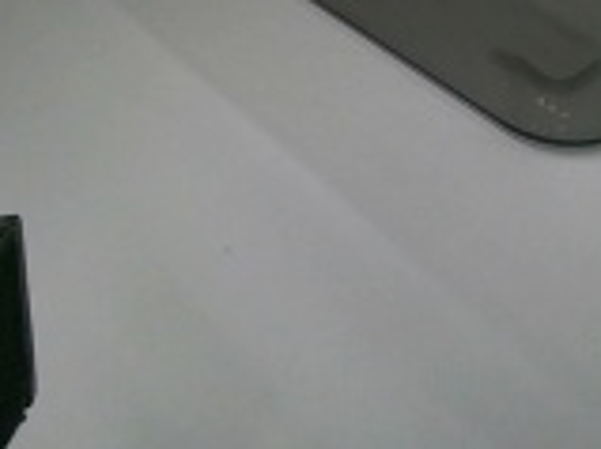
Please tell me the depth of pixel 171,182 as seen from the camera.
18.6 centimetres
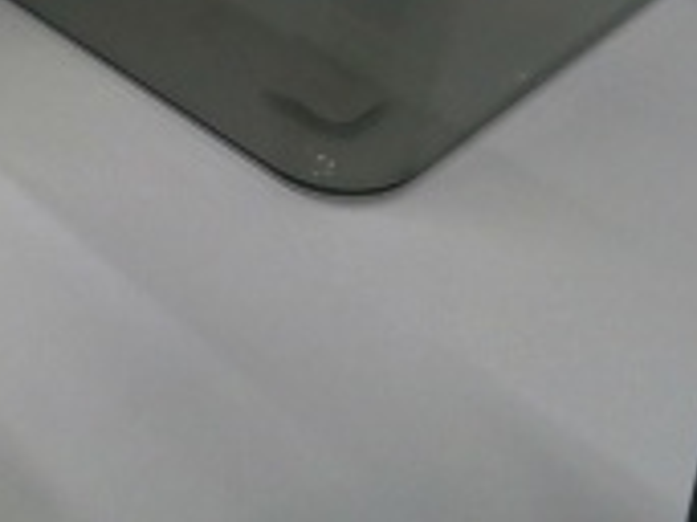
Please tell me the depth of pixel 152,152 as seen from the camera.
19.0 centimetres
